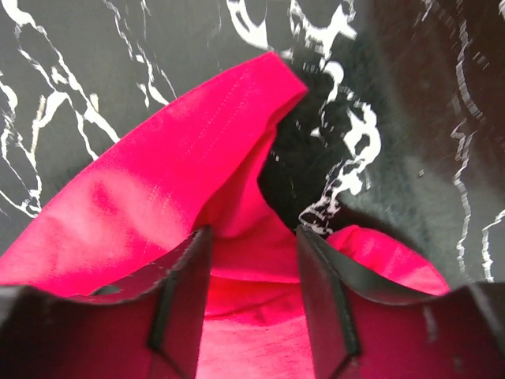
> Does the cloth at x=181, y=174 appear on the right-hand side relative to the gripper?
No
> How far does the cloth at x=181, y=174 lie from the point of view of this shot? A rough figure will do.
About 6 inches
